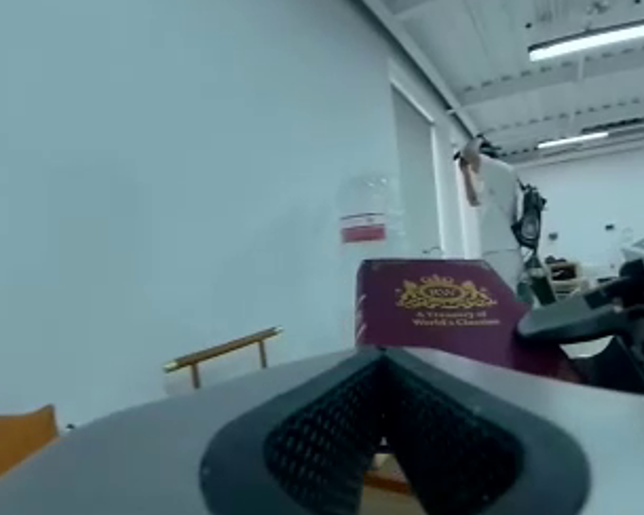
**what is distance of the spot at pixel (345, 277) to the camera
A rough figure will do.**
128 cm

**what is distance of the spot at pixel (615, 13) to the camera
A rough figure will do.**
171 cm

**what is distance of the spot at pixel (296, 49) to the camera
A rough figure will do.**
144 cm

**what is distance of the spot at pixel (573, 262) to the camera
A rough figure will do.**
355 cm

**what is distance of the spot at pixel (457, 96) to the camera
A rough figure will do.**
373 cm

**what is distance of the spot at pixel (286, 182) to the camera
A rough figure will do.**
135 cm

